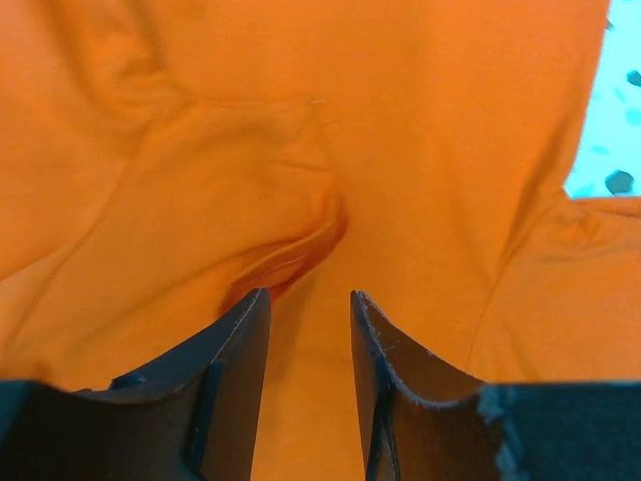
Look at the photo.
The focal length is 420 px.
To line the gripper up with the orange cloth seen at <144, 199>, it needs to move 8.2 cm left.
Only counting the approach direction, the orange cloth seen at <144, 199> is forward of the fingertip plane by 6.4 cm.
